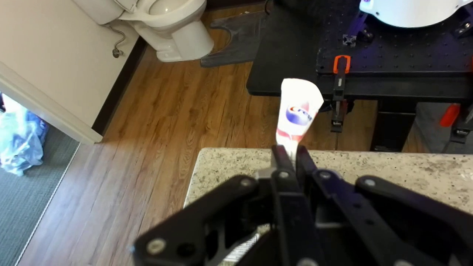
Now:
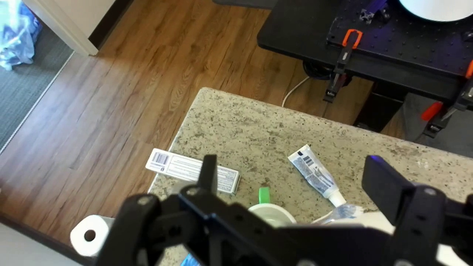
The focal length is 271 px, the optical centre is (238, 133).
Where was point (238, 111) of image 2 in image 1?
[243, 164]
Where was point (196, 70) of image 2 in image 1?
[198, 132]
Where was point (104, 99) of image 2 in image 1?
[114, 182]
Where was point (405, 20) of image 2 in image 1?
[389, 35]
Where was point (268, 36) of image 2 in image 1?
[258, 82]
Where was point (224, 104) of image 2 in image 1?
[227, 161]
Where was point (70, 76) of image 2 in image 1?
[78, 168]
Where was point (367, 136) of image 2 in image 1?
[392, 159]
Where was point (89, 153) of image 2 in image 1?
[106, 242]
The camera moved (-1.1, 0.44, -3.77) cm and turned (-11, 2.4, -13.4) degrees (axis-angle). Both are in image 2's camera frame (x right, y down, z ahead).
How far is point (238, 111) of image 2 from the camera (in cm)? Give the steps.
Match in image 1: (243, 164)
Lens distortion: small
Without the rotation = (243, 164) rotated by (11, -2.4, 13.4) degrees = (230, 111)
Shift in x = 230 − 238 = -8 px, too small to triangulate
Estimated depth ≈ 46.4 cm
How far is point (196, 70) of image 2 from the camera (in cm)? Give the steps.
Match in image 1: (198, 132)
Lens distortion: small
Without the rotation = (198, 132) rotated by (11, -2.4, 13.4) degrees = (193, 69)
Shift in x = 193 − 196 = -3 px, too small to triangulate
Estimated depth ≈ 155.1 cm
